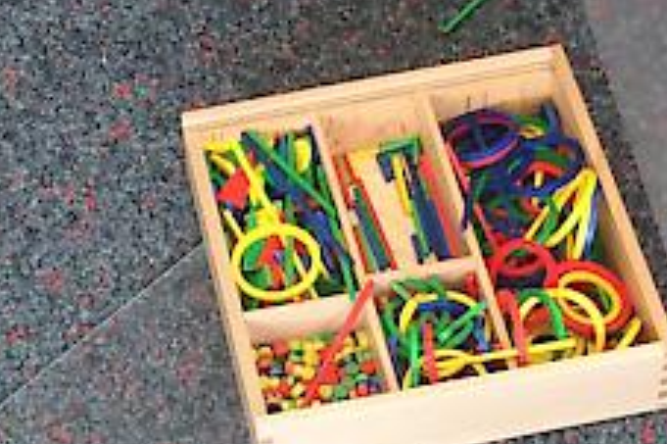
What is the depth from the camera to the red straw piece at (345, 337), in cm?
120.3
